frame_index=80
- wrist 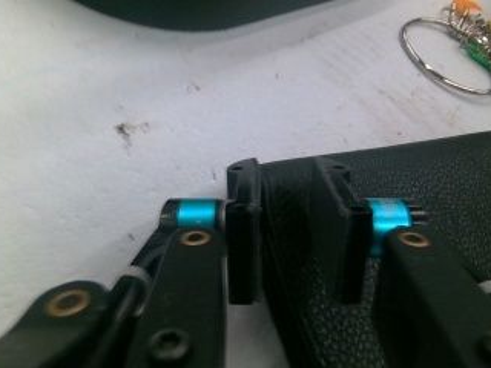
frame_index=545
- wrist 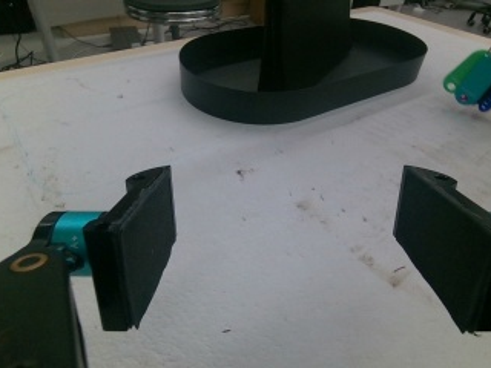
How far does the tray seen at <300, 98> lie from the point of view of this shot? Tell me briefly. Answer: It's about 27.8 cm away.
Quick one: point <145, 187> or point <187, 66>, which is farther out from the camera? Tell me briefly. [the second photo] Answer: Point <187, 66> is the more distant one.
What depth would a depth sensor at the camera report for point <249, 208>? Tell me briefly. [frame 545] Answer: It's about 21.0 cm away.
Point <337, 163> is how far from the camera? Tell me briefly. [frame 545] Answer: The depth is 24.8 cm.
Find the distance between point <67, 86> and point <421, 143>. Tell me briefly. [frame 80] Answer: About 17.0 cm apart.
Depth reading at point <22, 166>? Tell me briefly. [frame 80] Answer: That's 11.2 cm.
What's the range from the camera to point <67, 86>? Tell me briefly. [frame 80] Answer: The depth is 13.4 cm.
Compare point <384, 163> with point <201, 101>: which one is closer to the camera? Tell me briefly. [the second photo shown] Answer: Point <384, 163> sits closer.
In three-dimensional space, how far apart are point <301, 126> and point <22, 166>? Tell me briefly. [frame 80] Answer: roughly 11.4 cm
